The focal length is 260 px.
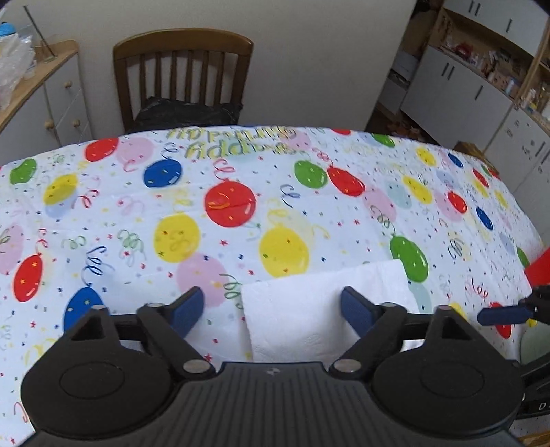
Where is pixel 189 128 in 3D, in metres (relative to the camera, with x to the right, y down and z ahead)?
(-0.098, -0.119, 0.277)

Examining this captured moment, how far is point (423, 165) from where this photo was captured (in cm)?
34.7

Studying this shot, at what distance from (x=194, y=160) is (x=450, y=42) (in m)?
2.856

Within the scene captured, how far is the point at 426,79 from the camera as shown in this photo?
5.914ft

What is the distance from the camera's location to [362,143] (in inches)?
13.24

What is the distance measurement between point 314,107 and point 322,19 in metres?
0.421

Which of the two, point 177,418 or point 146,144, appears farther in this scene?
point 146,144

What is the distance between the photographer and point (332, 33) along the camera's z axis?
2.529ft

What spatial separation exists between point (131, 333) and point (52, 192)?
20.7 centimetres

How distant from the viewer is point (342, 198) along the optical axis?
25.1 cm

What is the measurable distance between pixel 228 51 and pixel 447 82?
2075mm

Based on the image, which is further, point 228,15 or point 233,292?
point 228,15

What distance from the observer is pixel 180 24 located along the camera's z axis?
0.592 m

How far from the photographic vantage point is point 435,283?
8.28 inches

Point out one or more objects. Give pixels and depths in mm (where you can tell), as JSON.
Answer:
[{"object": "black bag", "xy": [185, 112], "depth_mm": 740}, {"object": "pale green cup", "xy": [534, 344]}, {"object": "balloon-print cloth", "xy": [240, 206], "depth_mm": 220}]

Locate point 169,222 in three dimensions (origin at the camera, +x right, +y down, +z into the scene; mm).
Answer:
(-83, -6, 197)

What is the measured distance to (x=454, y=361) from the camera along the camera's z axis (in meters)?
0.047
